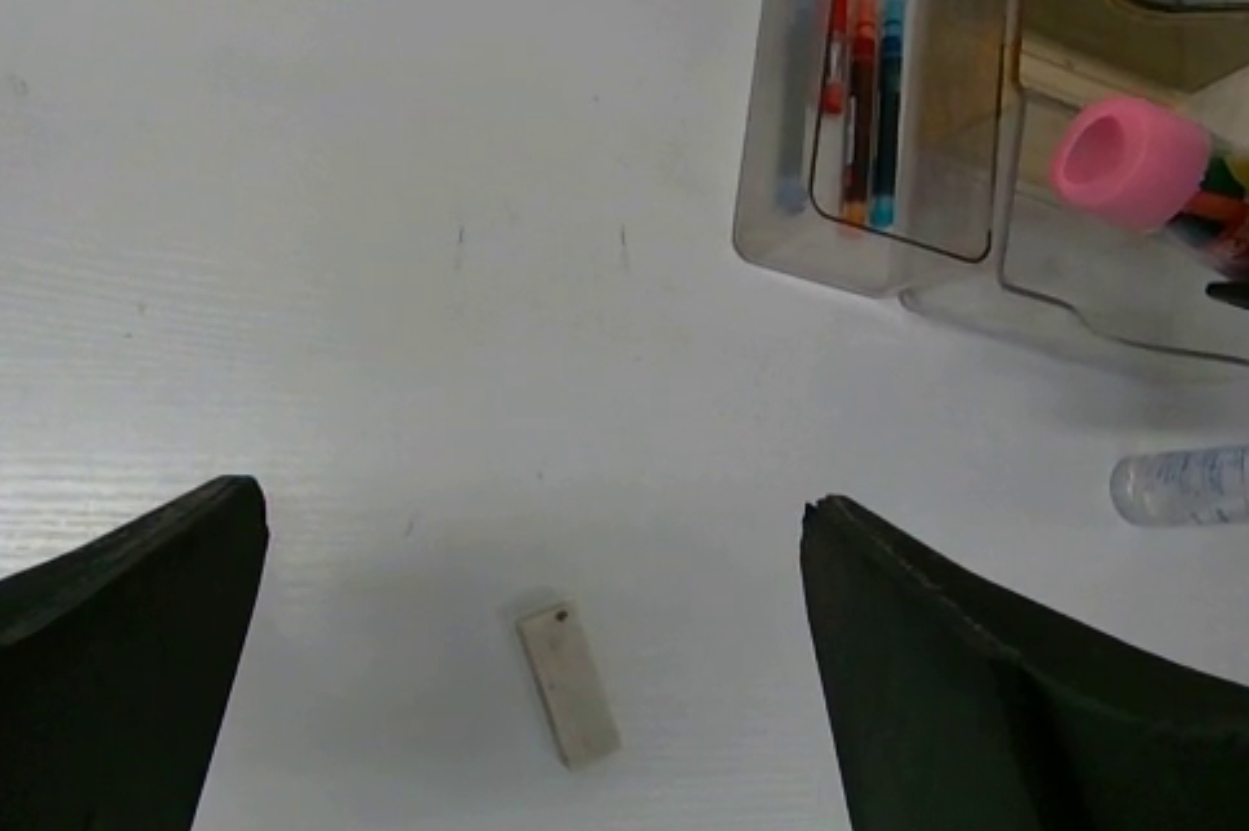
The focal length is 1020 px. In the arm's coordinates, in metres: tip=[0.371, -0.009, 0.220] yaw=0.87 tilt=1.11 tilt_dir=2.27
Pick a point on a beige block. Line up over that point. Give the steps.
Beige block: pixel (569, 682)
Going straight down, the gripper lands at: (353, 562)
Error right in the picture ≈ 0.075 m
Error up in the picture ≈ -0.040 m
Picture right, in the arm's axes = (cos(yaw), sin(yaw)) = (cos(0.87), sin(0.87)) = (0.645, 0.764)
Picture up, in the arm's axes = (-sin(yaw), cos(yaw)) = (-0.764, 0.645)
Move = error right * picture right + error up * picture up = 0.075 * (0.645, 0.764) + (-0.040) * (-0.764, 0.645) = (0.079, 0.032) m
New position = tip + move = (0.371, -0.009) + (0.079, 0.032) = (0.450, 0.023) m
Distance to move = sqrt(0.079^2 + 0.032^2) = 0.085 m
Lined up already (within 0.02 m)? 0.085 >= 0.02, so no
